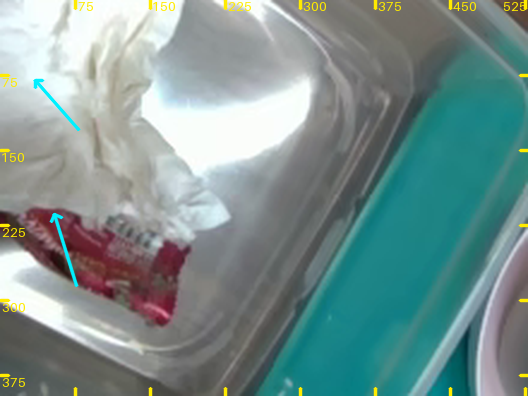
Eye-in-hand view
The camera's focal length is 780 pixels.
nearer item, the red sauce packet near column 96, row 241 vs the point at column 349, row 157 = red sauce packet near column 96, row 241
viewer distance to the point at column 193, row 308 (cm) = 33
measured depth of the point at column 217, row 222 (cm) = 30
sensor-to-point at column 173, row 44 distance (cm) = 31
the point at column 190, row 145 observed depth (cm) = 32
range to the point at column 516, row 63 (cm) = 26
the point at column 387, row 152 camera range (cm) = 34
